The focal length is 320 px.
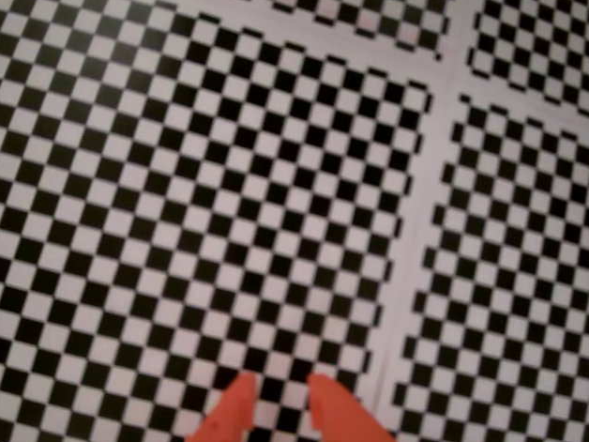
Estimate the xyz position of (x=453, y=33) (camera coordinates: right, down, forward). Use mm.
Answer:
(50, -59, 104)

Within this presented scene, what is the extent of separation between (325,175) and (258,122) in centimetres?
2.5

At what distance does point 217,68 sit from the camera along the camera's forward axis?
94mm

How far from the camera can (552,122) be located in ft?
0.346

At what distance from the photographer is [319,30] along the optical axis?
0.098m

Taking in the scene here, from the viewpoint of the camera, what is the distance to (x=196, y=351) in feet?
0.285

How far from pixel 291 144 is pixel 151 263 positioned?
51 mm

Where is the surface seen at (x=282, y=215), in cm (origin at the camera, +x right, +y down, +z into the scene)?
(-0.3, -0.2, 9.3)

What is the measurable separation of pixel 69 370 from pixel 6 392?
17 millimetres

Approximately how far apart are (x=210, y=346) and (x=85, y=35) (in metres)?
0.092

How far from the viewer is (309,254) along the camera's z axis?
93 millimetres

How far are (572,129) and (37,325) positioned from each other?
6.63 inches

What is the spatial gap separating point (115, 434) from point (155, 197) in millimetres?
62

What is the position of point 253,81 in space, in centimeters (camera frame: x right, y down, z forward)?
(-1.2, -4.0, 9.5)

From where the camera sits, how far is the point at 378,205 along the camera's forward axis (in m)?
0.096

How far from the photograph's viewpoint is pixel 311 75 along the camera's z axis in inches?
3.81

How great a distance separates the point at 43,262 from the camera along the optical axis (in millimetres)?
84

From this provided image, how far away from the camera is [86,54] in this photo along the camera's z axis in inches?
3.52
